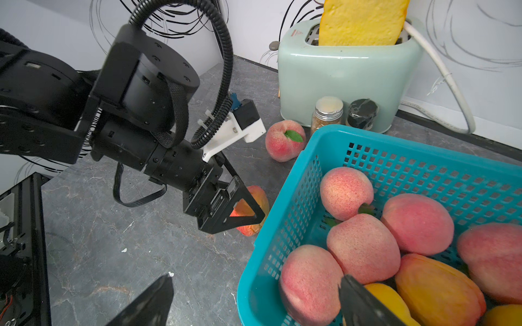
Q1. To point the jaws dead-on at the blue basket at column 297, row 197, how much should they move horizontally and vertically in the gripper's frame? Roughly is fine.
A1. You'd move 5 centimeters right and 6 centimeters down.

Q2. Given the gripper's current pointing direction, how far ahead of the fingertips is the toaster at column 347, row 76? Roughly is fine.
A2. Roughly 26 centimeters.

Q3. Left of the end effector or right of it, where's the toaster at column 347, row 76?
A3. Right, judging by the image.

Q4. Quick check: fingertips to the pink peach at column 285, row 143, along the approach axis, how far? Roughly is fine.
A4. Looks like 25 centimeters.

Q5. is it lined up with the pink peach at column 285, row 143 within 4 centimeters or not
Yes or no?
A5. no

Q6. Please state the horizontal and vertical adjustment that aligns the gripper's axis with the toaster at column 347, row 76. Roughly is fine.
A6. Go 14 centimeters right and 7 centimeters up.

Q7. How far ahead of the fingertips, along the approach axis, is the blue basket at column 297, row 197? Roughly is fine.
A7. Still 14 centimeters.

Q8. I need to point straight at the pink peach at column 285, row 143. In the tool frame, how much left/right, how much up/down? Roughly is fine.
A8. Go 5 centimeters right and 3 centimeters down.

